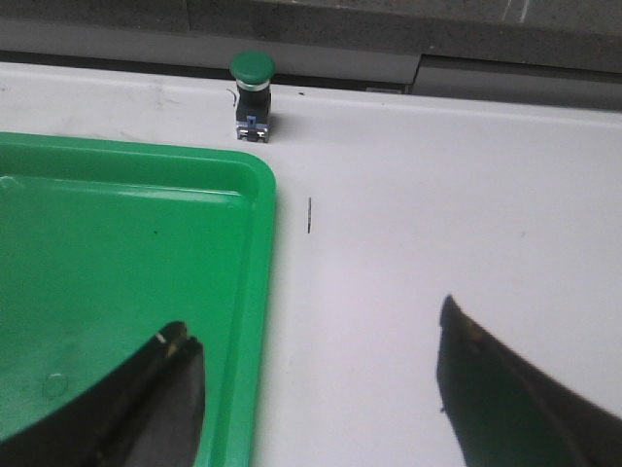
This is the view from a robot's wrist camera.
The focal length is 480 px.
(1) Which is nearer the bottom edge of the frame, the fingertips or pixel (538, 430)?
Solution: pixel (538, 430)
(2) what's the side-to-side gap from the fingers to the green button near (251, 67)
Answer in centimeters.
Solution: 5.3cm to the left
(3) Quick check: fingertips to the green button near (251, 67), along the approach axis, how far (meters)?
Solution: 0.324m
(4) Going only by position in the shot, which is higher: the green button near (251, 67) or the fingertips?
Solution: the green button near (251, 67)
